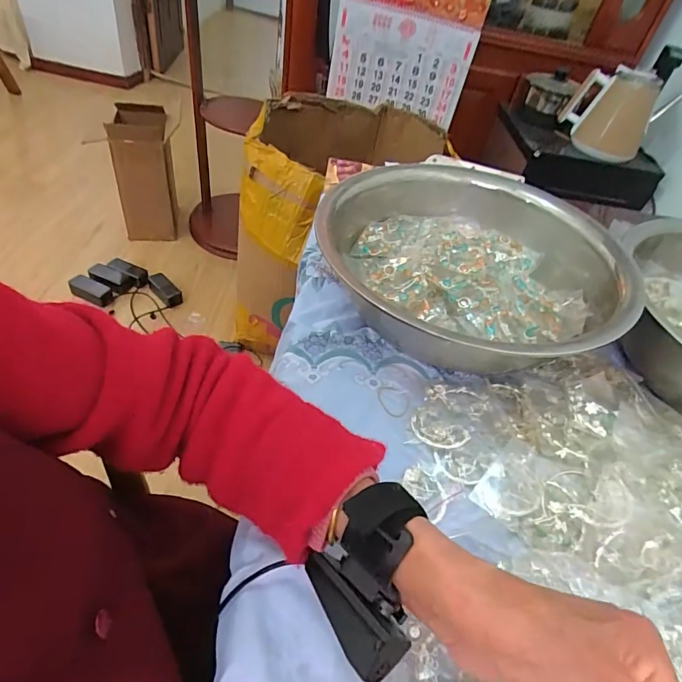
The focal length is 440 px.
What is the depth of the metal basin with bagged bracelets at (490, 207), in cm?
54.2
